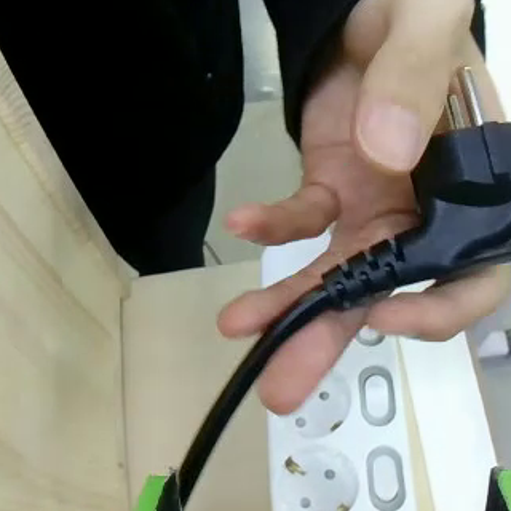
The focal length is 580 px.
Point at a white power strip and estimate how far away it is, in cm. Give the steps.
Position in the image: (340, 476)
Edges: (269, 457), (407, 443)
Span in pixels = √((407 - 269)² + (457 - 443)²) = 139 px
Physical span ≈ 6.7 cm
Distance = focal length · physical span / span in pixels = 580 · 6.7 / 139 = 28.0 cm
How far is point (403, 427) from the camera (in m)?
0.278
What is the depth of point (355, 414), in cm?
27.9
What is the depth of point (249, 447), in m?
0.312
